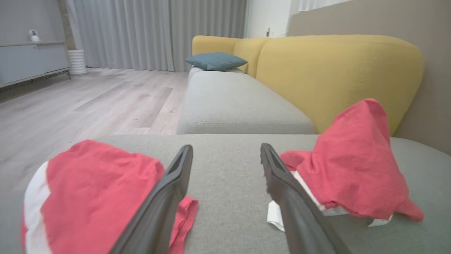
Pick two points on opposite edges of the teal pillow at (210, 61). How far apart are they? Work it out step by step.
True size ≈ 63.5 cm
Edges: (186, 61), (246, 61)
Apparent size = 246 − 186 = 60 px
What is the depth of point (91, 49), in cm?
314.9
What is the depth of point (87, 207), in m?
0.211
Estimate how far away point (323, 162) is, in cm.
23.0
